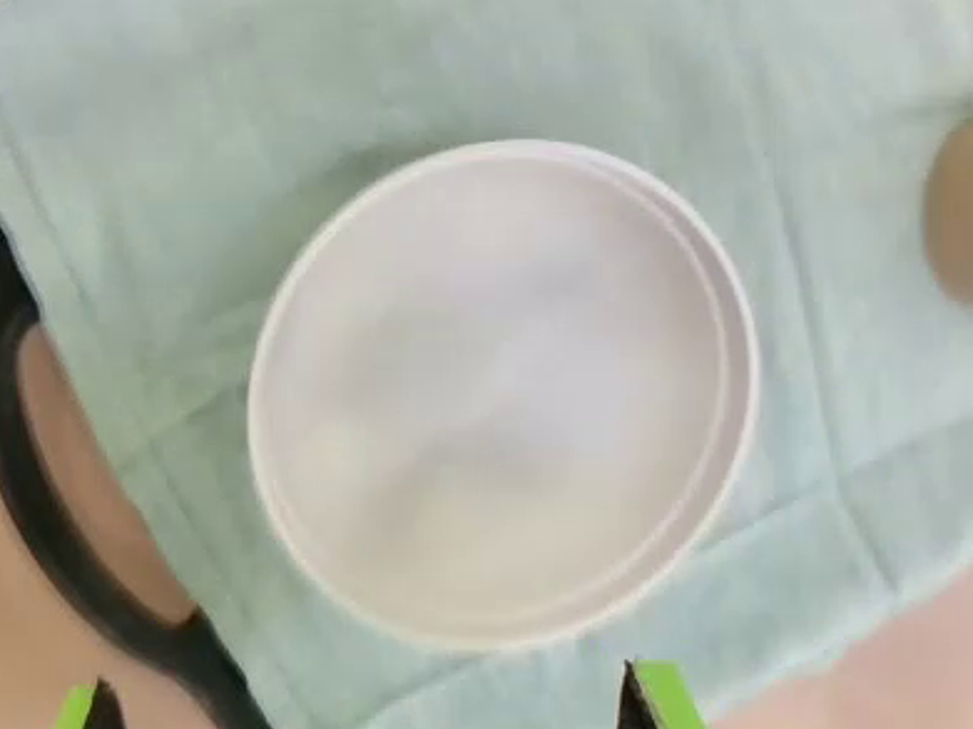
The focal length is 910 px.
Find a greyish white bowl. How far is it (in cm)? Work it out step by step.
Location: (506, 384)
Edge pixels: (327, 222), (672, 566)
Size in pixels = sqrt((672 - 327)**2 + (566 - 222)**2) = 487 px
Actual size ~ 11.2 cm
Depth = focal length * actual size / size in pixels = 910 * 11.2 / 487 = 20.9 cm
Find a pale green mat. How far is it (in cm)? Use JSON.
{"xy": [409, 48], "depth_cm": 20.3}
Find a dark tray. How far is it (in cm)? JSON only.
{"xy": [26, 454], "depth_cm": 18.7}
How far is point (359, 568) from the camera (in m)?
0.196
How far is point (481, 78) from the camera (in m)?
0.211
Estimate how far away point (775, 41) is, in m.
0.228
